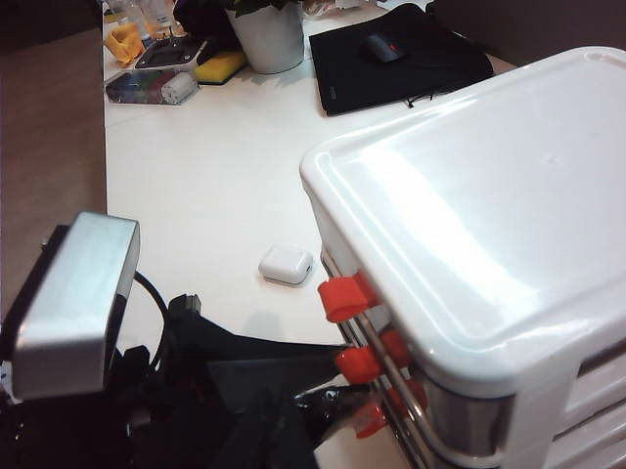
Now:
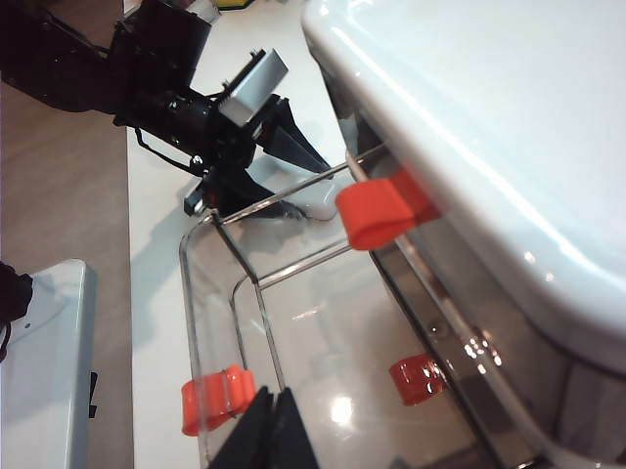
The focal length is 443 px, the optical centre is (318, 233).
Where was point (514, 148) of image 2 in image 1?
[421, 275]
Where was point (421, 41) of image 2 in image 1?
[375, 198]
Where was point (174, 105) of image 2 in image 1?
moved
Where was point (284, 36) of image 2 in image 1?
[260, 115]
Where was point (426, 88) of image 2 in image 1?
[378, 231]
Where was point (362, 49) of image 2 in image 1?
[340, 198]
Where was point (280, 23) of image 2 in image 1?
[255, 103]
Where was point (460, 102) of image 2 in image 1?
[395, 243]
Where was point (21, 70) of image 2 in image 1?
moved
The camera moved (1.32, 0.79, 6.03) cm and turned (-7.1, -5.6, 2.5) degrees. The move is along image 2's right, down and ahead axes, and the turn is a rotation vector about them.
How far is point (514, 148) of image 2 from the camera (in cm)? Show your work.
Match in image 1: (421, 275)
Lens distortion: small
With the camera's turn undone = (421, 275) rotated by (7.1, 5.6, -2.5) degrees = (468, 215)
Parallax in y = 215 − 148 = 67 px
Pixels from centre = 215 − 233 = -18 px
Depth = (focal length × move down − pixels from centre × move ahead) ÷ parallax = (443 × 0.79 − (-18) × 6.03) ÷ 67 = (349.97 − (-108.54)) ÷ 67 = 458.51 ÷ 67 = 6.8 cm
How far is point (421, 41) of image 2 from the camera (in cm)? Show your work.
Match in image 1: (375, 198)
Lens distortion: small
With the camera's turn undone = (375, 198) rotated by (7.1, 5.6, -2.5) degrees = (418, 137)
Parallax in y = 137 − 41 = 96 px
Pixels from centre = 137 − 233 = -96 px
Depth = (focal length × move down − pixels from centre × move ahead) ÷ parallax = (443 × 0.79 − (-96) × 6.03) ÷ 96 = (349.97 − (-578.88)) ÷ 96 = 928.85 ÷ 96 = 9.7 cm
